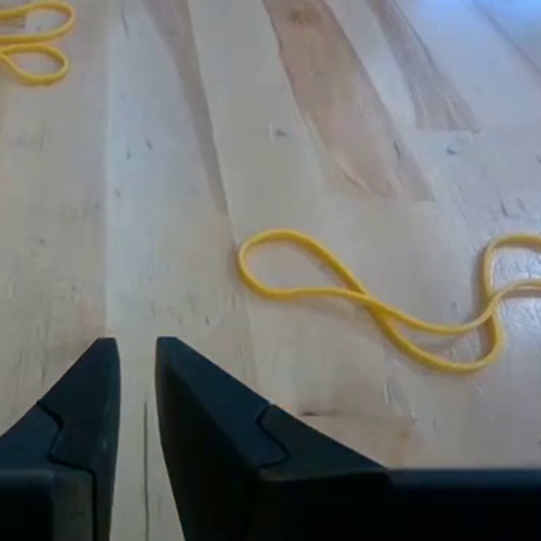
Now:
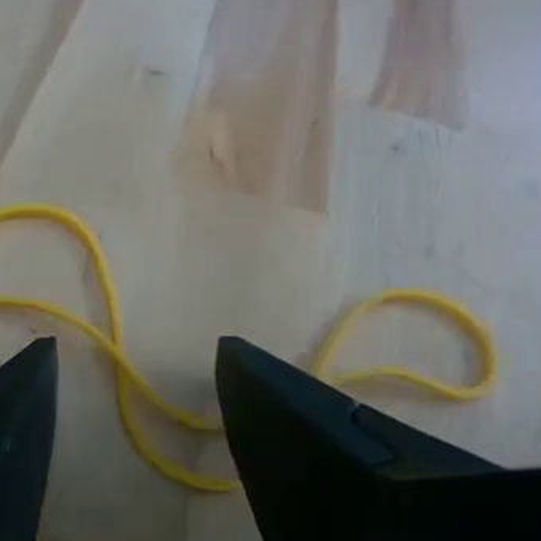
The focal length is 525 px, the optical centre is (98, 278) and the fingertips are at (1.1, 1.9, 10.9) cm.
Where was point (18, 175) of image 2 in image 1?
[241, 216]
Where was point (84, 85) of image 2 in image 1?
[244, 150]
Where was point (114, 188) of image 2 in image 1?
[305, 210]
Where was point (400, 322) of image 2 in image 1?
[513, 254]
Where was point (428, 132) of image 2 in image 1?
[462, 138]
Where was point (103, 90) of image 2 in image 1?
[257, 151]
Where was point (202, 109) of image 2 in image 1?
[325, 151]
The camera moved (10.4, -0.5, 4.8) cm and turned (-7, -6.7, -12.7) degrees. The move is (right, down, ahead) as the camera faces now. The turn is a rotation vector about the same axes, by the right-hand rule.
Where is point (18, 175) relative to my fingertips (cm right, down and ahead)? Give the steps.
Same point in image 1: (241, 216)
Lens distortion: small
With the camera's turn undone = (241, 216) rotated by (7, 6.7, 12.7) degrees = (331, 189)
Parallax in x = 331 - 18 = 313 px
Pixels from centre = 331 - 98 = 233 px
Depth = (focal length * move right - pixels from centre * move ahead) / parallax = (525 * 10.4 - 233 * 4.8) / 313 = (5460 - 1118.4) / 313 = 4341.6 / 313 = 13.9 cm
Right of the camera = (x - centre x) * depth / focal length = (18 - 98) * 13.9 / 525 = -2.1 cm
Down from the camera = (y - centre y) * depth / focal length = (175 - 278) * 13.9 / 525 = -2.7 cm
Offset = (right, down, depth) - fingertips = (-2.1, -2.7, 13.9) - (1.1, 1.9, 10.9) = (-3.2, -4.6, 3.0) cm
Would closing now pinch that exact spot? no
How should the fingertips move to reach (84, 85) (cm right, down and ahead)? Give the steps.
Same point in image 1: (244, 150)
Lens distortion: small
With the camera's turn undone = (244, 150) rotated by (7, 6.7, 12.7) degrees = (353, 119)
Parallax in x = 353 - 84 = 269 px
Pixels from centre = 353 - 98 = 255 px
Depth = (focal length * move right - pixels from centre * move ahead) / parallax = (525 * 10.4 - 255 * 4.8) / 269 = (5460 - 1224) / 269 = 4236 / 269 = 15.7 cm
Right of the camera = (x - centre x) * depth / focal length = (84 - 98) * 15.7 / 525 = -0.4 cm
Down from the camera = (y - centre y) * depth / focal length = (85 - 278) * 15.7 / 525 = -5.8 cm
Offset = (right, down, depth) - fingertips = (-0.4, -5.8, 15.7) - (1.1, 1.9, 10.9) = (-1.5, -7.7, 4.8) cm
Would closing now pinch that exact spot? no
